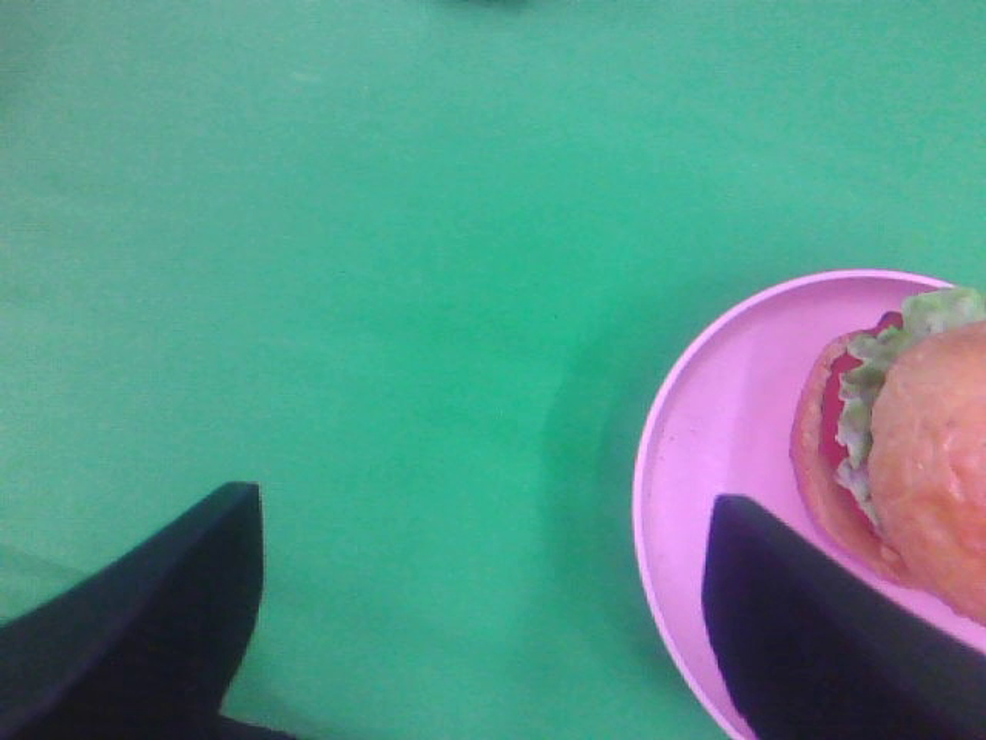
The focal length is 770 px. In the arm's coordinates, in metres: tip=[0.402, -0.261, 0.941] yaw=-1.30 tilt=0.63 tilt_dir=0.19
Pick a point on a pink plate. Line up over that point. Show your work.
Pink plate: pixel (724, 461)
Where the gripper would land: (454, 546)
Gap right in the picture ≈ 0.109 m
Gap up in the picture ≈ 0.033 m
Picture right, in the arm's axes = (cos(yaw), sin(yaw)) = (cos(-1.30), sin(-1.30)) = (0.267, -0.964)
Picture up, in the arm's axes = (-sin(yaw), cos(yaw)) = (0.964, 0.267)
Move = gap right × picture right + gap up × picture up = 0.109 × (0.267, -0.964) + 0.033 × (0.964, 0.267) = (0.061, -0.096) m
Target = tip + move = (0.402, -0.261) + (0.061, -0.096) = (0.463, -0.357) m
Length of the move = √(0.061² + (-0.096)²) = 0.114 m
Lined up already (within 0.02 m)? 0.114 ≥ 0.02, so no
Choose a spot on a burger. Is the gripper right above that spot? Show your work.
Burger: pixel (911, 446)
Where the gripper would land: (454, 546)
Gap right in the picture ≈ 0.139 m
Gap up in the picture ≈ 0.030 m
Picture right, in the arm's axes = (cos(yaw), sin(yaw)) = (cos(-1.30), sin(-1.30)) = (0.267, -0.964)
Picture up, in the arm's axes = (-sin(yaw), cos(yaw)) = (0.964, 0.267)
Move = gap right × picture right + gap up × picture up = 0.139 × (0.267, -0.964) + 0.030 × (0.964, 0.267) = (0.066, -0.126) m
Target = tip + move = (0.402, -0.261) + (0.066, -0.126) = (0.468, -0.387) m
Length of the move = √(0.066² + (-0.126)²) = 0.142 m
Lined up (within 0.02 m)? 0.142 ≥ 0.02, so no
